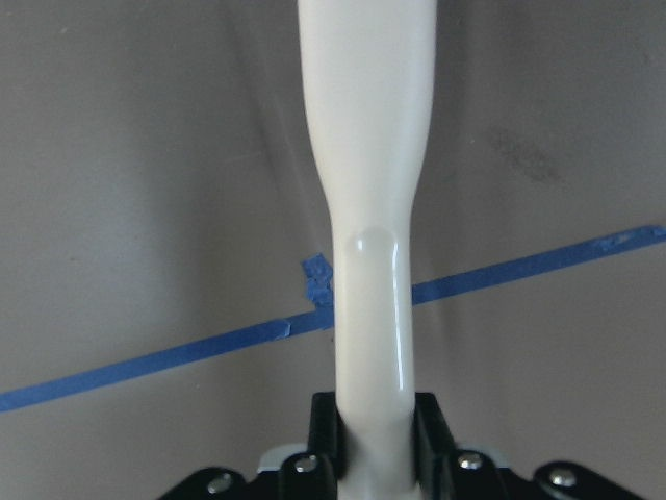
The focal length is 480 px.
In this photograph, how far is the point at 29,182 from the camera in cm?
21.6

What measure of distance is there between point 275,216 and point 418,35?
0.370 feet

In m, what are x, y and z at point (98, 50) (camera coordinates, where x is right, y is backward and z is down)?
(-0.100, -0.203, -0.085)

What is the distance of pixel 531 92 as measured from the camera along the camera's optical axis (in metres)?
0.207

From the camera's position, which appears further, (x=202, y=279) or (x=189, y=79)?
(x=202, y=279)

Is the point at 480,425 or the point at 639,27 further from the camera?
the point at 480,425

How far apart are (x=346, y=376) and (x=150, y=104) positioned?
14.7 cm

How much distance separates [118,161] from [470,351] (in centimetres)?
18.6

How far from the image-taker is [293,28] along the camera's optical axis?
20.1 cm

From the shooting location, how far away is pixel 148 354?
0.772 feet

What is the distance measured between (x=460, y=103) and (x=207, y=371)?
17.2 centimetres

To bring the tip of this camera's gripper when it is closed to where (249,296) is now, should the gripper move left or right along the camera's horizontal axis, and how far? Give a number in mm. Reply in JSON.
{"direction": "left", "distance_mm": 53}

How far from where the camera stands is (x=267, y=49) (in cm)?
20.2

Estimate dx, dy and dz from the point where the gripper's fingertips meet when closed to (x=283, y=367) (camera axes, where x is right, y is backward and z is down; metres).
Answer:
(-0.038, -0.076, -0.001)

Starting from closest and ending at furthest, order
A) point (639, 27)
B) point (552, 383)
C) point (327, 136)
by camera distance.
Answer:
point (327, 136)
point (639, 27)
point (552, 383)

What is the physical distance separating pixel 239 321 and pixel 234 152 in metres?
0.079

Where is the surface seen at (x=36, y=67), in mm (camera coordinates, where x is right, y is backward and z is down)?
(-127, -204, -79)

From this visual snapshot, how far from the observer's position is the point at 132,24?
0.200 m

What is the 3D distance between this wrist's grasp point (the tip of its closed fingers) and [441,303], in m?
0.085

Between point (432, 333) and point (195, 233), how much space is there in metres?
0.121

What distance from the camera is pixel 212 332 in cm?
23.3

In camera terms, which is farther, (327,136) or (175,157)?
(175,157)

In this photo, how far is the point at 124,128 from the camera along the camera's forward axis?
21.0 cm

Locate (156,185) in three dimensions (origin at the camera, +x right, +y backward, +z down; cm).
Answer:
(-8.0, -21.6, -3.0)

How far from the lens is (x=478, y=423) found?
0.800 feet

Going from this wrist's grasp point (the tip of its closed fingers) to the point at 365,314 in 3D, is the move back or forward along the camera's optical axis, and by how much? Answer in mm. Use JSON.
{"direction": "back", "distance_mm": 25}

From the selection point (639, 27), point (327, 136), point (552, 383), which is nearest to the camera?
point (327, 136)
